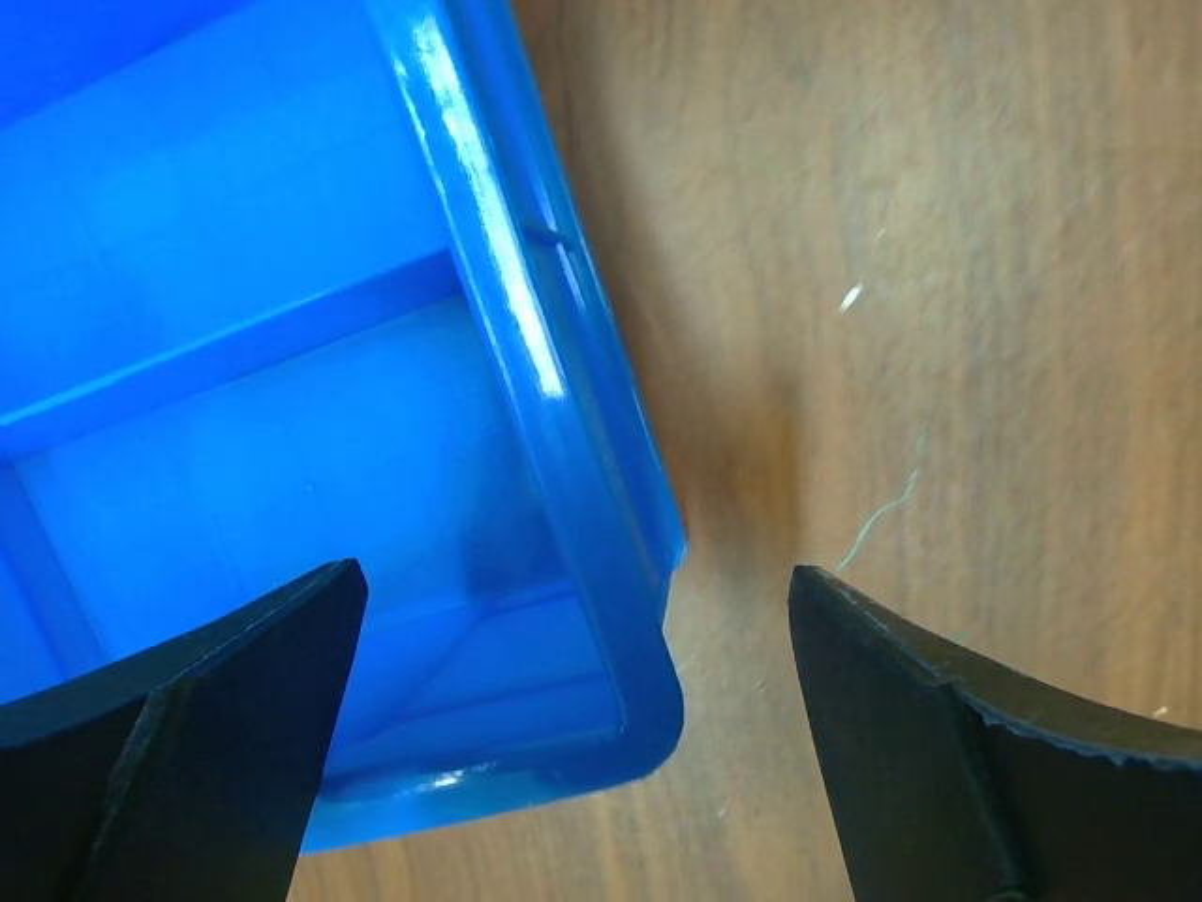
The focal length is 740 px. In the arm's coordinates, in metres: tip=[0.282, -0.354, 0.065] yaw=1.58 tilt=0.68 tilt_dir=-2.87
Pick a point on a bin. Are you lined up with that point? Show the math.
Bin: at (545, 357)
Going straight down, the gripper lands at: (617, 515)
Offset right in the picture ≈ 0.003 m
Offset up in the picture ≈ 0.046 m
Picture right, in the arm's axes = (cos(yaw), sin(yaw)) = (cos(1.58), sin(1.58)) = (-0.009, 1.000)
Picture up, in the arm's axes = (-sin(yaw), cos(yaw)) = (-1.000, -0.009)
Move = offset right × picture right + offset up × picture up = 0.003 × (-0.009, 1.000) + 0.046 × (-1.000, -0.009) = (-0.046, 0.003) m
Goal = tip + move = (0.282, -0.354) + (-0.046, 0.003) = (0.236, -0.351) m
Length of the move = √((-0.046)² + 0.003²) = 0.046 m
Lined up (within 0.02 m)? 0.046 ≥ 0.02, so no
